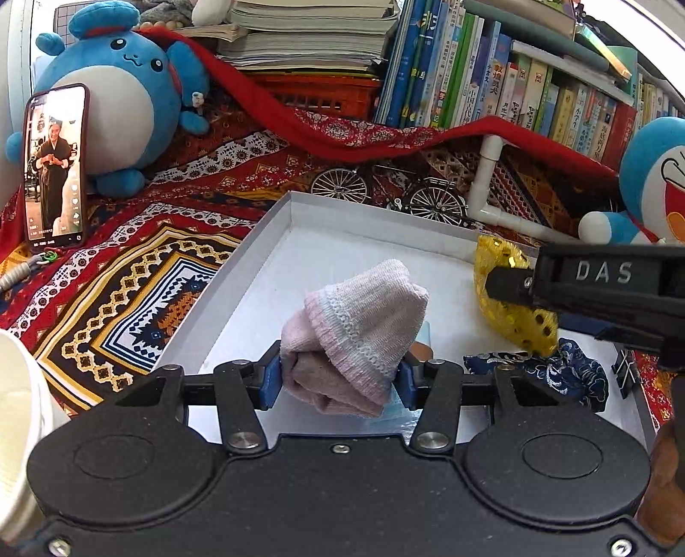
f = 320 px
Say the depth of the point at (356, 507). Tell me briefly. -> 1.7 in, roughly.
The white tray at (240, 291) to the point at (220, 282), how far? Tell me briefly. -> Straight line: 1.1 in.
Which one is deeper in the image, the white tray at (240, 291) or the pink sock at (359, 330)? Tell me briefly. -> That would be the white tray.
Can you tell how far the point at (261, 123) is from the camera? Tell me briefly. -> Roughly 12.6 in.
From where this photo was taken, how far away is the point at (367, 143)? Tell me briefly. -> Its depth is about 13.3 in.
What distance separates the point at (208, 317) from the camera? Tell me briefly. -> Around 6.7 in.
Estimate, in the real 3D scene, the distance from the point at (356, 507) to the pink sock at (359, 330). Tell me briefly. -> I'd say 3.1 in.
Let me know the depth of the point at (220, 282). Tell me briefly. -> 7.2 in from the camera.
